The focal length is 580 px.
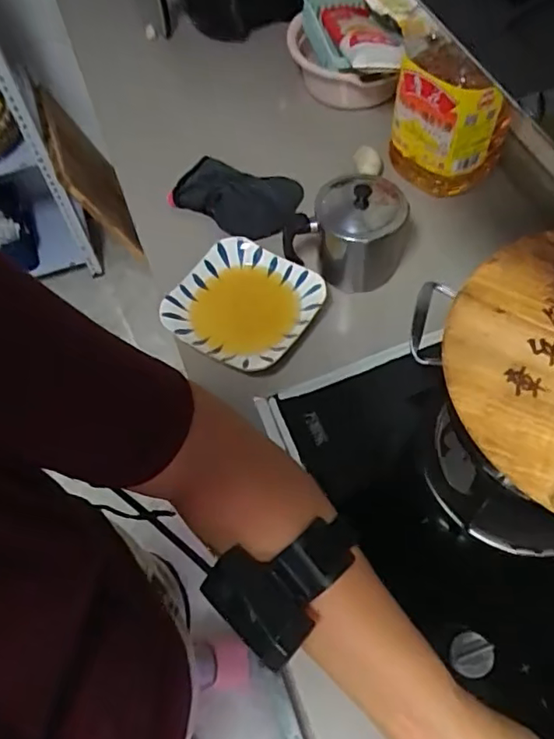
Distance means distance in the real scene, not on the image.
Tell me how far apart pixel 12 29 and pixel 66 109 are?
20.1 cm

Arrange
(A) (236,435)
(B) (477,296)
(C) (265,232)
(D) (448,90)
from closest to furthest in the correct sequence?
(A) (236,435) → (B) (477,296) → (D) (448,90) → (C) (265,232)

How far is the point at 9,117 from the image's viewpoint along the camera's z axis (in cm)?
133.4

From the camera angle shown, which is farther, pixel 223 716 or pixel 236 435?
pixel 223 716

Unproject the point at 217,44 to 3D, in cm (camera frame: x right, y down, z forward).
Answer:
(-11.6, -63.1, 113.4)

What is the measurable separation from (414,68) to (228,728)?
4.096 feet

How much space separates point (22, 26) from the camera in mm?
1342

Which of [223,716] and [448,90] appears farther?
[223,716]

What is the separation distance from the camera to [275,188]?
91.8 cm

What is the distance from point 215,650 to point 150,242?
1.111 metres

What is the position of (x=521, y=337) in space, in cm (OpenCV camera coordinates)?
(22.2, -2.9, 52.9)

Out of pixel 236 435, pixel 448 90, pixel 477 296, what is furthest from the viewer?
pixel 448 90

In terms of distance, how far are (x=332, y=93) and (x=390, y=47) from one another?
0.572 feet

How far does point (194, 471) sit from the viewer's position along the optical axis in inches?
15.04

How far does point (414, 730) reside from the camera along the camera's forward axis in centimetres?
35.3

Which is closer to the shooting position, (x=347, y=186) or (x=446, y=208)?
(x=347, y=186)

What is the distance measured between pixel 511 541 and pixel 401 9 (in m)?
0.768

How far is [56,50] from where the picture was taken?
4.404 ft

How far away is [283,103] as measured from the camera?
1093mm

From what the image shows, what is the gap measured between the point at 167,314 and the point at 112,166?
1.024 m

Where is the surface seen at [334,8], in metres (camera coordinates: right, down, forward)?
(0.099, -0.627, 1.013)

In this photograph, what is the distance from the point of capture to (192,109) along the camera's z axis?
1.313 m

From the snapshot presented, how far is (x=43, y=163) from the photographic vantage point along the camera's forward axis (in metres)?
1.422
